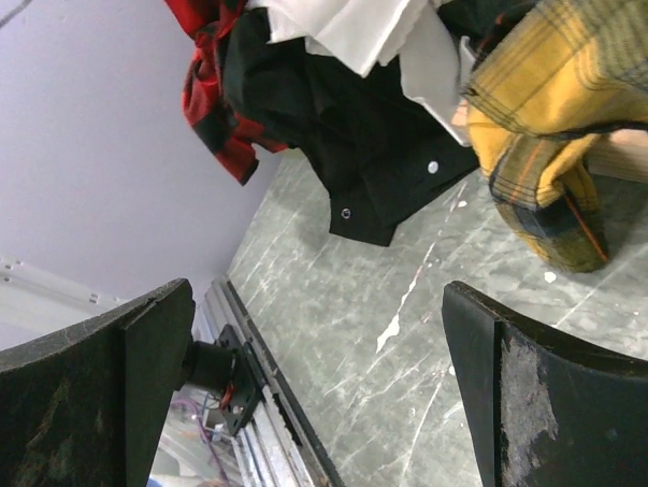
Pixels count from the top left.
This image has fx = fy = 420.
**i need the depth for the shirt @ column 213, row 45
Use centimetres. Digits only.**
41.9

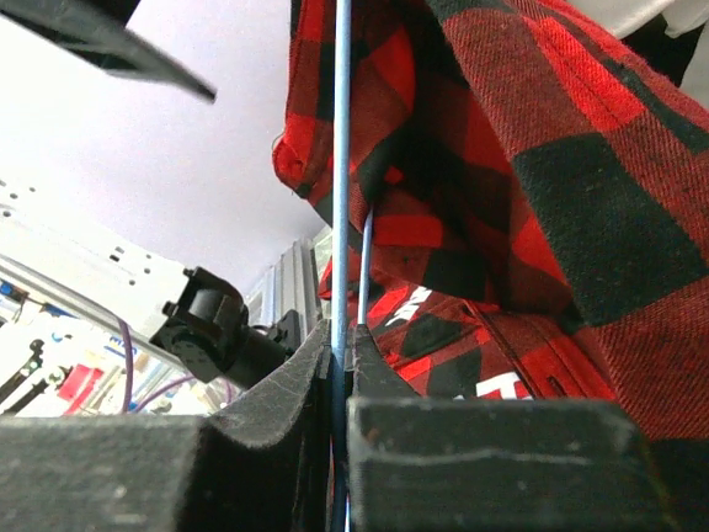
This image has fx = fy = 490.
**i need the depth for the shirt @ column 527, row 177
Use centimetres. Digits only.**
11.0

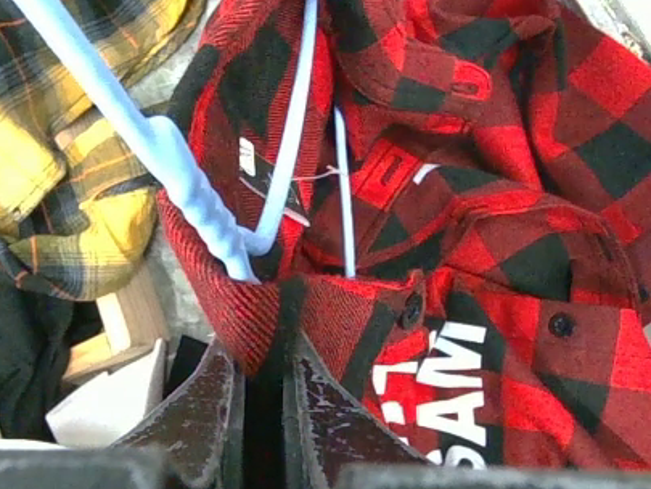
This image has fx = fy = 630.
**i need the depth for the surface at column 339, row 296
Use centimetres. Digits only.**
15.2

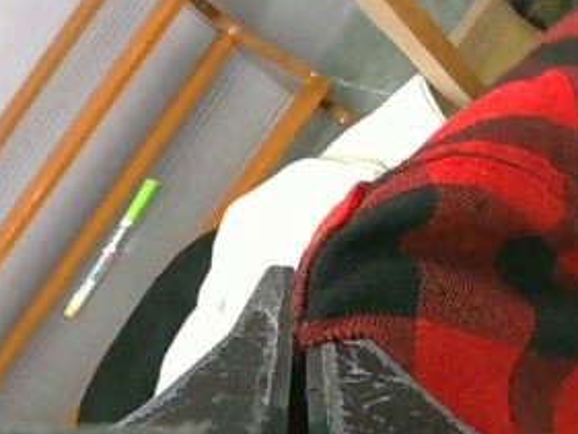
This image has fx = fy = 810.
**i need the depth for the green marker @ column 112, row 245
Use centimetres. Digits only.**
72.5

